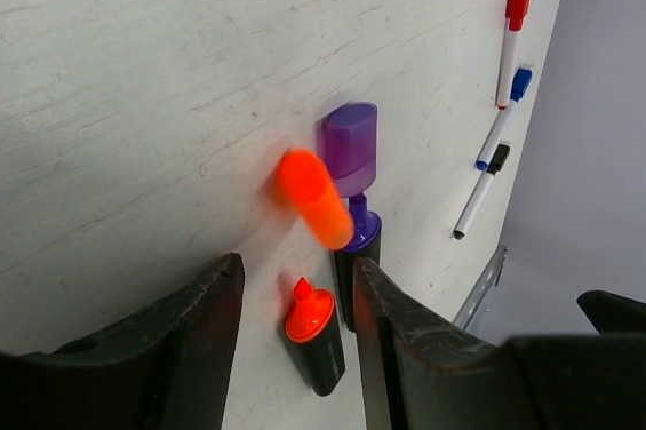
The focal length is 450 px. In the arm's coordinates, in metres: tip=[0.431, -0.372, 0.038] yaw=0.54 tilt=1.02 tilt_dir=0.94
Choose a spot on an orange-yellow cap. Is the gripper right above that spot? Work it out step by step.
Orange-yellow cap: at (304, 180)
Going straight down, the gripper lands at: (252, 247)
Error right in the picture ≈ 0.018 m
Error up in the picture ≈ 0.022 m
Picture right, in the arm's axes = (cos(yaw), sin(yaw)) = (cos(0.54), sin(0.54)) = (0.858, 0.514)
Picture up, in the arm's axes = (-sin(yaw), cos(yaw)) = (-0.514, 0.858)
Move = error right × picture right + error up × picture up = 0.018 × (0.858, 0.514) + 0.022 × (-0.514, 0.858) = (0.004, 0.028) m
Target = tip + move = (0.431, -0.372) + (0.004, 0.028) = (0.435, -0.344) m
Distance to move = √(0.004² + 0.028²) = 0.028 m
Lined up (within 0.02 m)? 0.028 ≥ 0.02, so no
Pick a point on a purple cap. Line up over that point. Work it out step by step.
Purple cap: at (350, 126)
Going straight down, the gripper lands at: (252, 247)
Error right in the picture ≈ 0.042 m
Error up in the picture ≈ 0.034 m
Picture right, in the arm's axes = (cos(yaw), sin(yaw)) = (cos(0.54), sin(0.54)) = (0.858, 0.514)
Picture up, in the arm's axes = (-sin(yaw), cos(yaw)) = (-0.514, 0.858)
Move = error right × picture right + error up × picture up = 0.042 × (0.858, 0.514) + 0.034 × (-0.514, 0.858) = (0.019, 0.051) m
Target = tip + move = (0.431, -0.372) + (0.019, 0.051) = (0.450, -0.321) m
Distance to move = √(0.019² + 0.051²) = 0.054 m
Lined up before moving (within 0.02 m)? 0.054 ≥ 0.02, so no
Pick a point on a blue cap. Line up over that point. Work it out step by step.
Blue cap: at (523, 77)
Going straight down, the gripper lands at: (252, 247)
Error right in the picture ≈ 0.348 m
Error up in the picture ≈ -0.012 m (measured in the arm's xy plane; from this camera angle, the point appears above the landing spot)
Picture right, in the arm's axes = (cos(yaw), sin(yaw)) = (cos(0.54), sin(0.54)) = (0.858, 0.514)
Picture up, in the arm's axes = (-sin(yaw), cos(yaw)) = (-0.514, 0.858)
Move = error right × picture right + error up × picture up = 0.348 × (0.858, 0.514) + (-0.012) × (-0.514, 0.858) = (0.305, 0.169) m
Target = tip + move = (0.431, -0.372) + (0.305, 0.169) = (0.736, -0.203) m
Distance to move = √(0.305² + 0.169²) = 0.349 m
Lined up before moving (within 0.02 m)? 0.349 ≥ 0.02, so no
